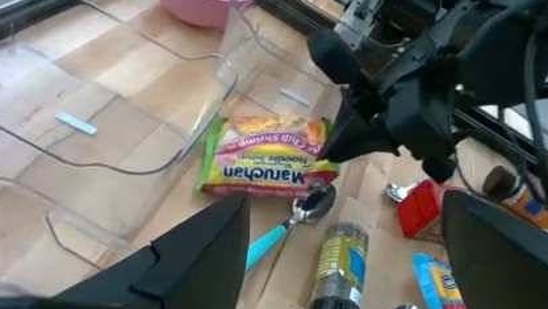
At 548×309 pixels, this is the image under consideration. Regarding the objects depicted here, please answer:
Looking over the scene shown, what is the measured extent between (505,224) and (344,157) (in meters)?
0.330

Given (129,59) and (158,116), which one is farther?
(129,59)

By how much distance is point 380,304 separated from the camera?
0.423m

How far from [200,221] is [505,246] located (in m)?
0.058

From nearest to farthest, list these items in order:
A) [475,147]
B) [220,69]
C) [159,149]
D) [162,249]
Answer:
[162,249]
[159,149]
[220,69]
[475,147]

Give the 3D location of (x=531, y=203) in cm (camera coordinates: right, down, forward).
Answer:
(37.1, 7.1, 58.5)

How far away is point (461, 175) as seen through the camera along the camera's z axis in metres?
0.614

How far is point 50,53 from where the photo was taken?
0.473 m

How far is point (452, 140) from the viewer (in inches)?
13.00

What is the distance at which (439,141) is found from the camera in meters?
0.324

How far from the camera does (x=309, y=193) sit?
448mm

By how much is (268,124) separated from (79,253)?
0.214m

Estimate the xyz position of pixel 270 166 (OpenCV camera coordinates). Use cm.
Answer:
(-0.3, 1.1, 43.0)

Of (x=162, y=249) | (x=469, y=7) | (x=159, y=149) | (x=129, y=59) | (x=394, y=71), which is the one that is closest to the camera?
(x=162, y=249)

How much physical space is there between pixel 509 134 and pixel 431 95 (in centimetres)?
47.9

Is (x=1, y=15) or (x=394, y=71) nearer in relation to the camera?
(x=394, y=71)

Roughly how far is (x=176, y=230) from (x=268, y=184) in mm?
345

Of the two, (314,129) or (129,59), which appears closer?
(314,129)

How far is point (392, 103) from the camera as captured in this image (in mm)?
350

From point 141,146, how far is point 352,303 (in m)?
0.251

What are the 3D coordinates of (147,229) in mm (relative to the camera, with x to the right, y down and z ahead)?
(-109, 65, 385)

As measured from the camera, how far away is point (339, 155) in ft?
1.342

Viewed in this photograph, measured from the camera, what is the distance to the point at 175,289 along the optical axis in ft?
0.210
